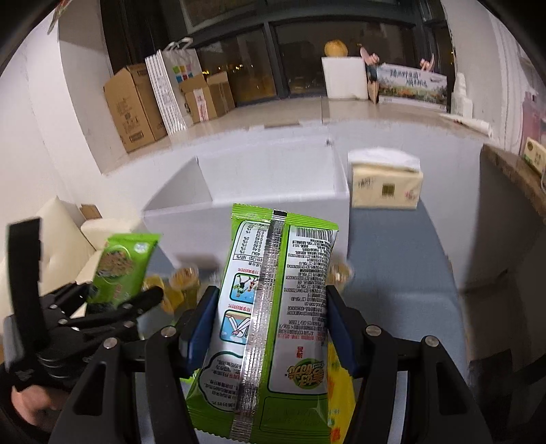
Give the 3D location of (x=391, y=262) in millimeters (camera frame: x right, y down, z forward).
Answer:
(176, 37, 263)

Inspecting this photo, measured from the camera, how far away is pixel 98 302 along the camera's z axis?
14.8 cm

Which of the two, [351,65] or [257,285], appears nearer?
[257,285]

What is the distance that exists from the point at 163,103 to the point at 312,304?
95.5cm

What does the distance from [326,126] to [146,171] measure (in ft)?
1.97

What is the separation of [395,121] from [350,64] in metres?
0.40

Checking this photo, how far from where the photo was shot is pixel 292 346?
0.295ft

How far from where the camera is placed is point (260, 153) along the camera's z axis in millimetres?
386

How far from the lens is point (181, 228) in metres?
0.27

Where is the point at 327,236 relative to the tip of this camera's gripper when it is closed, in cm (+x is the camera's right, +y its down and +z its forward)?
(3.7, -3.6, 0.4)

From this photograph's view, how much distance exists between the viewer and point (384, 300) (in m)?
0.23

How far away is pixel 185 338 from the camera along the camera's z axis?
0.226 ft

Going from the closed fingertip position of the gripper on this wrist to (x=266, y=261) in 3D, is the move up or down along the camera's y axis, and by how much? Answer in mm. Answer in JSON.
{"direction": "up", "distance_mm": 22}

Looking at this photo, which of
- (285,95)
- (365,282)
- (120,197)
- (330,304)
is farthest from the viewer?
(285,95)

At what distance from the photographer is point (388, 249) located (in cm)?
28.2

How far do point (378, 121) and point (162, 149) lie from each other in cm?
62.3

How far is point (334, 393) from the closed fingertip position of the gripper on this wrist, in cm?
13.1

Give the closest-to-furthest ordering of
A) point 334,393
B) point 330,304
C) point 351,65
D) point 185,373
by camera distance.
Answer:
point 185,373
point 330,304
point 334,393
point 351,65

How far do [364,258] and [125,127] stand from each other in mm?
1042

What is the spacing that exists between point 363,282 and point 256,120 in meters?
0.51

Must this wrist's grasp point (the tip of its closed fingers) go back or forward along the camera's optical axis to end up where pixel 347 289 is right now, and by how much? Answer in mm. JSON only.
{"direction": "forward", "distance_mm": 122}

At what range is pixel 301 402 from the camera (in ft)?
0.24

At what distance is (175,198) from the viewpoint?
35.3cm

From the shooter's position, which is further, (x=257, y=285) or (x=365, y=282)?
(x=365, y=282)

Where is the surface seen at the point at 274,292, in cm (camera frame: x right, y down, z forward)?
(0.3, 3.0, 10.7)

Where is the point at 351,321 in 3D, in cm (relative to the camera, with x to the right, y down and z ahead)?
(3.6, 3.7, 8.1)

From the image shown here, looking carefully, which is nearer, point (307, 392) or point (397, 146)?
point (307, 392)
